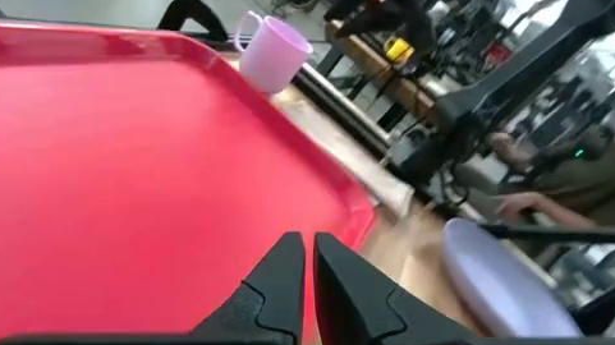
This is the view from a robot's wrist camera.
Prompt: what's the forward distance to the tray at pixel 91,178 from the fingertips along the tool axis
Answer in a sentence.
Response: In the pointing direction, the distance still to close between the jaws and the tray at pixel 91,178 is 19.7 cm.

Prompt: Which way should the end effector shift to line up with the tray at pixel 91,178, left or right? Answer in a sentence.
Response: The lateral correction needed for the tray at pixel 91,178 is to the left.

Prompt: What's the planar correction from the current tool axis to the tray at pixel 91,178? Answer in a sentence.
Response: In the gripper's own frame, pointing the fingers straight at the tray at pixel 91,178 calls for a shift of 15.0 cm to the left and 4.8 cm down.

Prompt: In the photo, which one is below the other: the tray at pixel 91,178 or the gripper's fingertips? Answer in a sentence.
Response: In the photo, the gripper's fingertips are below the tray at pixel 91,178.

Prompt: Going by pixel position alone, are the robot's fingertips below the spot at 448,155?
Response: Yes.

